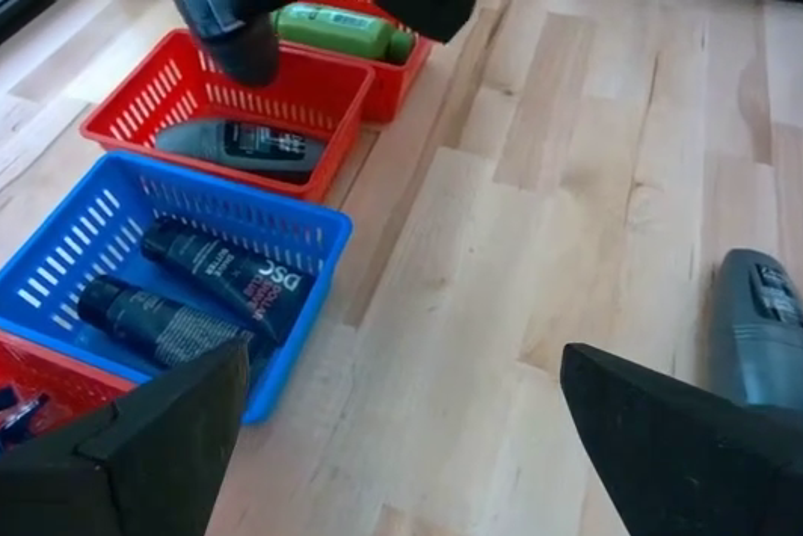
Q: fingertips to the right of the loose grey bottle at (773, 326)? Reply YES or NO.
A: NO.
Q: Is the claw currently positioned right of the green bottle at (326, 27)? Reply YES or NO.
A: YES.
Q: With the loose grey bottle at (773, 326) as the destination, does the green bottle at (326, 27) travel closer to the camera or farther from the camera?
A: Closer.
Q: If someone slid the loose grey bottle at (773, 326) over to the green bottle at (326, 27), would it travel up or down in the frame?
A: Up.
